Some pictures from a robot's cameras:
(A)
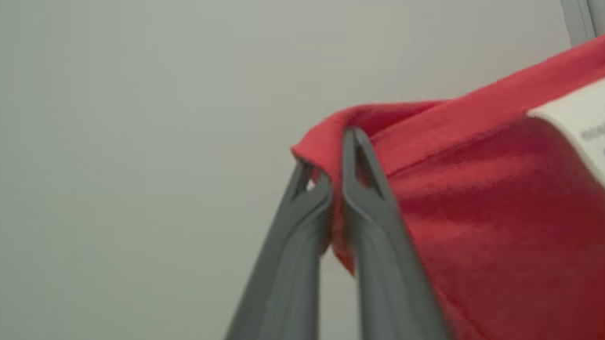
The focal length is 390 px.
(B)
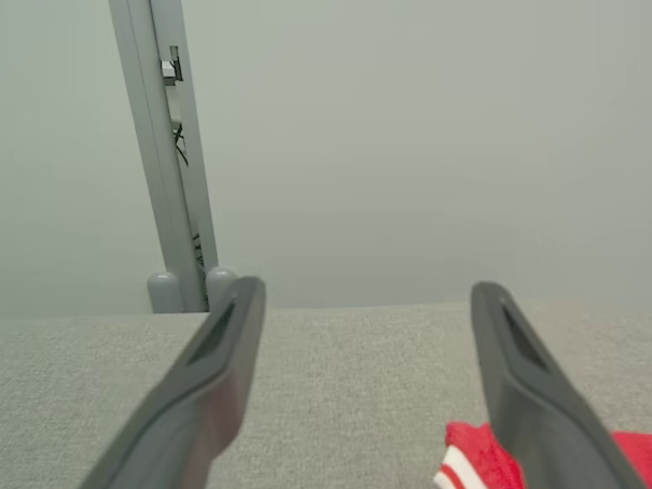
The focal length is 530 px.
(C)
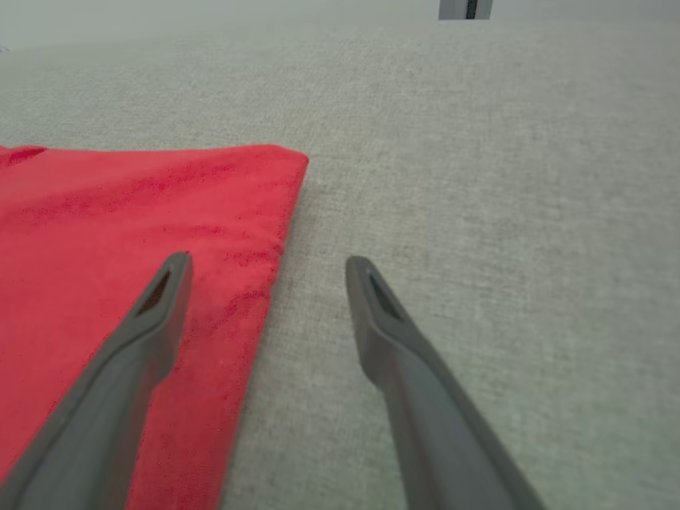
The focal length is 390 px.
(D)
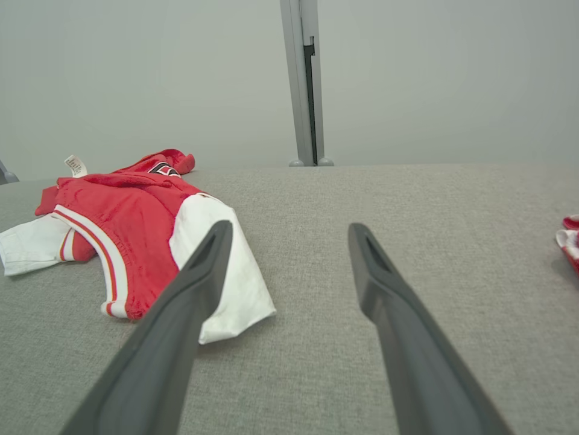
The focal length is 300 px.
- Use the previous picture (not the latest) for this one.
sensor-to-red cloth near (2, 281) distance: 11.2 cm
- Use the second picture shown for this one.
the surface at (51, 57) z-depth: 56.0 cm
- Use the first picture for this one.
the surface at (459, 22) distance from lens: 41.3 cm
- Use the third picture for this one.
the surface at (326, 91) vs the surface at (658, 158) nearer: the surface at (658, 158)
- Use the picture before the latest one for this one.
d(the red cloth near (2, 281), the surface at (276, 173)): 10.0 cm
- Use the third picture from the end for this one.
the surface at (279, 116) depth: 58.5 cm
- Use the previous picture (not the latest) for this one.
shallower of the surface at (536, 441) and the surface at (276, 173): the surface at (536, 441)
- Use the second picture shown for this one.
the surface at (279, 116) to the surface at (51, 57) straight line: 23.3 cm
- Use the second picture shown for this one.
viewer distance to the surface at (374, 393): 28.8 cm
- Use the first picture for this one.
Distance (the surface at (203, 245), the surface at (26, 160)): 25.2 cm
